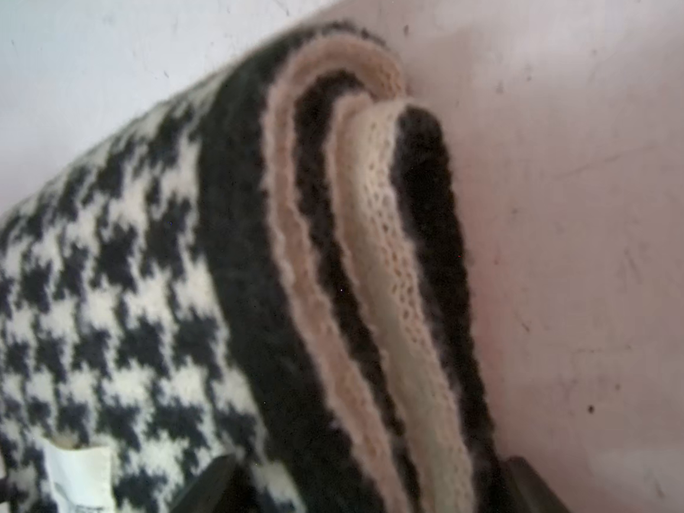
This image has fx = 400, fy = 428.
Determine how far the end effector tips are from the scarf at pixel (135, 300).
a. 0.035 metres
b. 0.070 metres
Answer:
b.
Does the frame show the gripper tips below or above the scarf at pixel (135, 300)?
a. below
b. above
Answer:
a.
